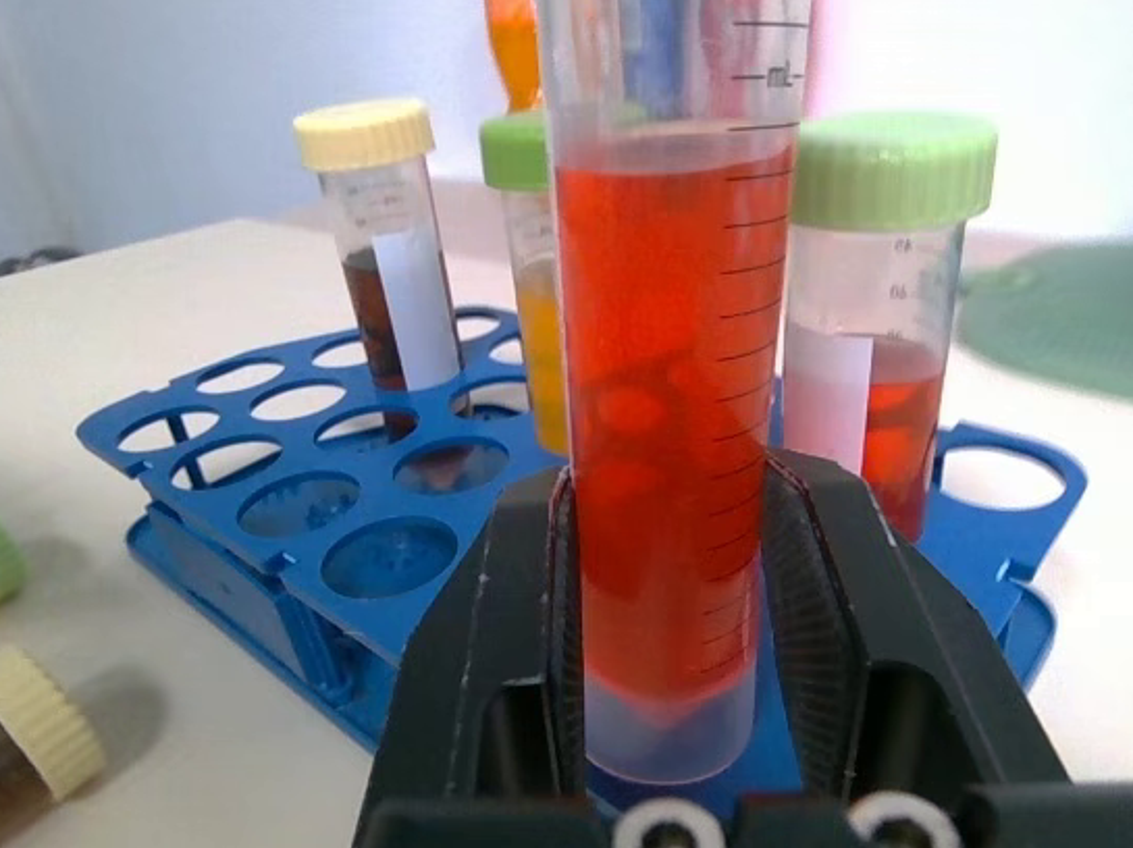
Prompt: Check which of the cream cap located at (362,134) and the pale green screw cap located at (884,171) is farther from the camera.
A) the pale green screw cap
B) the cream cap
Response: B

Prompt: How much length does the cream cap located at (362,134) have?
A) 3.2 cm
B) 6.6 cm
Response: A

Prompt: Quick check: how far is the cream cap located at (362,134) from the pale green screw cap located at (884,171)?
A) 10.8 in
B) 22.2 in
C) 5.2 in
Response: C

